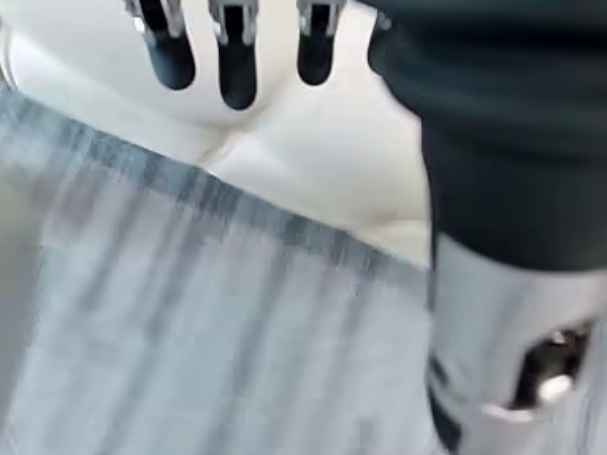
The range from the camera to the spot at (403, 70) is 0.065 meters.
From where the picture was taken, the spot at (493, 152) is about 0.062 meters away.
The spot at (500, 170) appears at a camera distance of 0.063 meters.
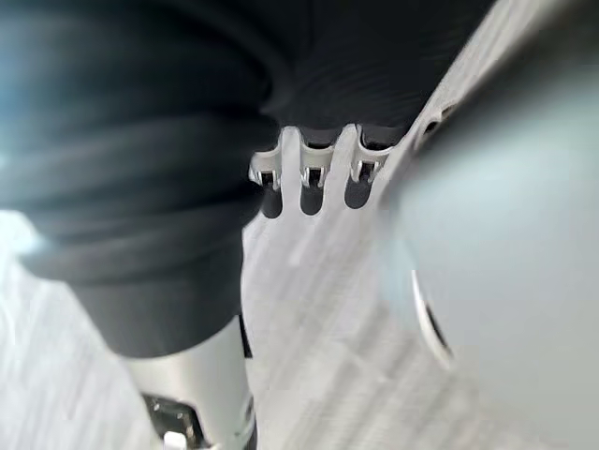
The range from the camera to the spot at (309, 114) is 0.075 meters.
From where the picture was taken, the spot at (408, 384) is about 0.571 meters away.
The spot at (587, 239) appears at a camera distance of 0.109 meters.
